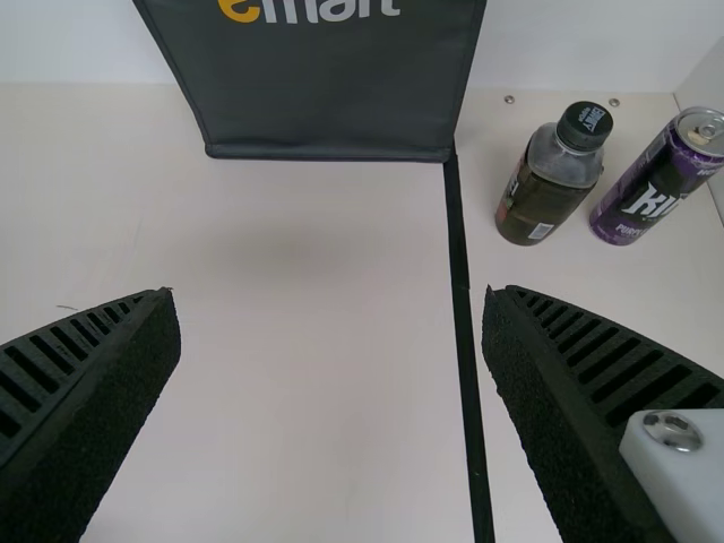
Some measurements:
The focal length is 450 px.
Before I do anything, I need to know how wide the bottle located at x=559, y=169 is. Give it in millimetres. 65 mm
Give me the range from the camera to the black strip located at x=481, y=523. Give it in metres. 0.380 m
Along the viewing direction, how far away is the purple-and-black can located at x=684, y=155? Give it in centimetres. 36.8 cm
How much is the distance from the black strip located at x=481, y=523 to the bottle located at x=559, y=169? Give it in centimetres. 31.3 cm
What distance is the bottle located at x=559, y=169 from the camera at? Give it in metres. 0.382 m
